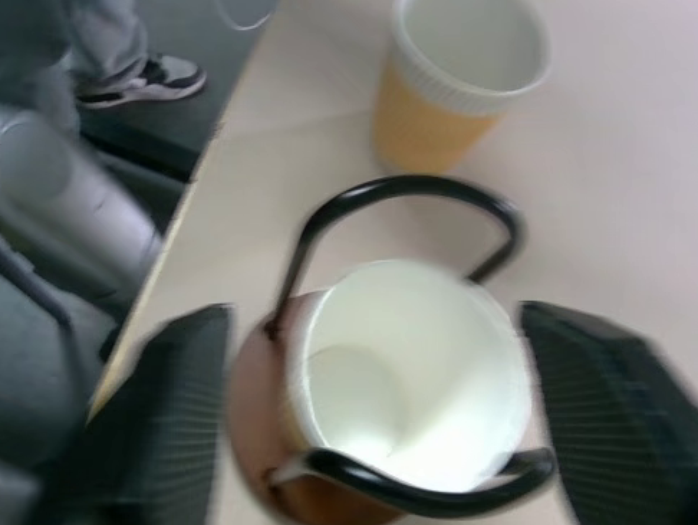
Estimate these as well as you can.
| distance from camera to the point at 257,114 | 31.0 cm |
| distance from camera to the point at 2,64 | 74.8 cm |
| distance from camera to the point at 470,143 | 28.6 cm |
